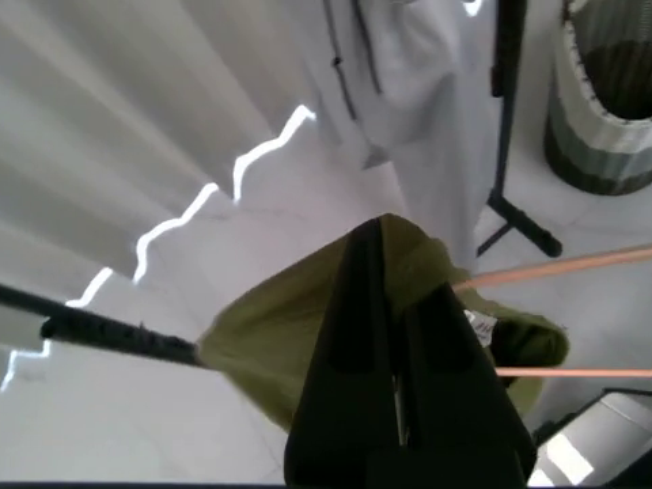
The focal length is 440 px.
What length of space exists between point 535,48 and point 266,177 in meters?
0.919

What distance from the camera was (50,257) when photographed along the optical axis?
4.135ft

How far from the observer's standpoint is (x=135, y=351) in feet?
2.061

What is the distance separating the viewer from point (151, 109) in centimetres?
112.7

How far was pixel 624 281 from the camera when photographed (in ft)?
3.277

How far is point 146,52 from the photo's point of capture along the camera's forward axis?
3.365ft

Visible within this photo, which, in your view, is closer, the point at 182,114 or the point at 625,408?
the point at 625,408

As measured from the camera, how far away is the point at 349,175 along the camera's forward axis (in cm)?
134.0

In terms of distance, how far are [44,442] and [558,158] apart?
64.78 inches

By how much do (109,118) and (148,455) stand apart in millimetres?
893

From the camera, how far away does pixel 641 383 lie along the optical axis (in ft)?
2.999

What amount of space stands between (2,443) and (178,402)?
2.027ft

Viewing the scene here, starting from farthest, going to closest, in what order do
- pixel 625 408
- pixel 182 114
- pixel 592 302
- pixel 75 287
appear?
1. pixel 75 287
2. pixel 182 114
3. pixel 592 302
4. pixel 625 408

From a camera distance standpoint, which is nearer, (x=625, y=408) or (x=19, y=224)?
(x=625, y=408)

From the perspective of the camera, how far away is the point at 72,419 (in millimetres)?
1327

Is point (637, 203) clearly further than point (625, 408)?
Yes

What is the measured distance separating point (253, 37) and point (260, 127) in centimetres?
29.3

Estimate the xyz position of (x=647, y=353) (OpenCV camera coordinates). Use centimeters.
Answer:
(70.9, 24.2, 93.3)

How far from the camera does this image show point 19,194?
1.082 metres

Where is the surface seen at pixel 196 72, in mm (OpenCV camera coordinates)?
(-330, -440, 1136)

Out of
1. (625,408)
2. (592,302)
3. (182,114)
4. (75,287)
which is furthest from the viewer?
(75,287)

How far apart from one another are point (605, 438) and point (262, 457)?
2.546 ft

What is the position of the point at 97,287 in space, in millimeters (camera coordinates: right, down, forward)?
(-749, 141, 1467)
